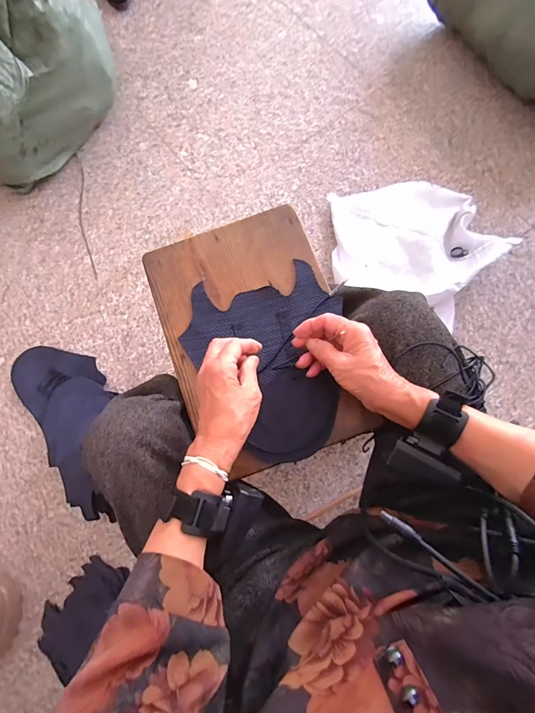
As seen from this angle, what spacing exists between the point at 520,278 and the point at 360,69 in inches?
30.69

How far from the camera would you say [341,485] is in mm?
782

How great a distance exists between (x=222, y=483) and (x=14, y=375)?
80.6cm

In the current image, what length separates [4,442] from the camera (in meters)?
0.821

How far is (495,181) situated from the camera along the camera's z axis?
3.046ft

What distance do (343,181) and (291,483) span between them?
32.11 inches

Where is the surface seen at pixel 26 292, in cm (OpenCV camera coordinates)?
(-64.8, -17.1, 91.0)

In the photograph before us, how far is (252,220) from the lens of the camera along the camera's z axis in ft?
1.577

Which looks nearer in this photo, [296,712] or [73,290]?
[296,712]

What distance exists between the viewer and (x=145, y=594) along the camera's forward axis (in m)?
0.258

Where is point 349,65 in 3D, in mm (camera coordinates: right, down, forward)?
(249, -887, 1034)

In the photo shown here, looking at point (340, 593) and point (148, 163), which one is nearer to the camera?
point (340, 593)

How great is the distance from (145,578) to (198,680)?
0.077 metres

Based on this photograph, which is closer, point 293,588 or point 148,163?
point 293,588

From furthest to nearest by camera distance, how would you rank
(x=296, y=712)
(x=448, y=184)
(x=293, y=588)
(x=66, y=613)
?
1. (x=448, y=184)
2. (x=66, y=613)
3. (x=293, y=588)
4. (x=296, y=712)

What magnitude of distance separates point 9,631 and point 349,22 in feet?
6.071

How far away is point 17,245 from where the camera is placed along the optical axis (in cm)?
93.9

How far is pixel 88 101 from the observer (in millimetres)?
928

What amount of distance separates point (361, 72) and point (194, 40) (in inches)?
21.33

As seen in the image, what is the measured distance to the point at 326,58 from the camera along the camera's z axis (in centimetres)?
104.3

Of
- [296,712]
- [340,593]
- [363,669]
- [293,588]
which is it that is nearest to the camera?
[296,712]

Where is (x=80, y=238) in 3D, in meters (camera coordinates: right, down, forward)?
(-0.521, -0.329, 0.941)

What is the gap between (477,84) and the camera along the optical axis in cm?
99.7
